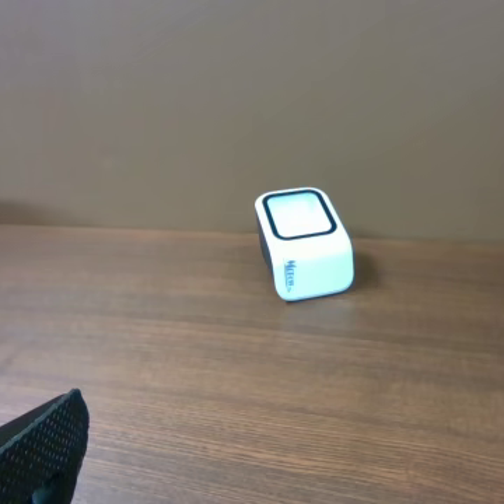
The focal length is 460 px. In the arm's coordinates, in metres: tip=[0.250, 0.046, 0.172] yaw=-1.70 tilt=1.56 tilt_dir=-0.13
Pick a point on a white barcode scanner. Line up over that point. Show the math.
White barcode scanner: pixel (305, 242)
Where the gripper would land: below the picture
Offset right in the picture: about -0.006 m
Offset up in the picture: about 0.369 m
Picture right, in the arm's axes = (cos(yaw), sin(yaw)) = (cos(-1.70), sin(-1.70)) = (-0.129, -0.992)
Picture up, in the arm's axes = (-sin(yaw), cos(yaw)) = (0.992, -0.129)
Move = offset right * picture right + offset up * picture up = -0.006 * (-0.129, -0.992) + 0.369 * (0.992, -0.129) = (0.367, -0.042) m
Target = tip + move = (0.250, 0.046) + (0.367, -0.042) = (0.617, 0.004) m
Length of the move = sqrt(0.367^2 + (-0.042)^2) = 0.369 m
Lined up to begin with (within 0.02 m)? 0.369 >= 0.02, so no
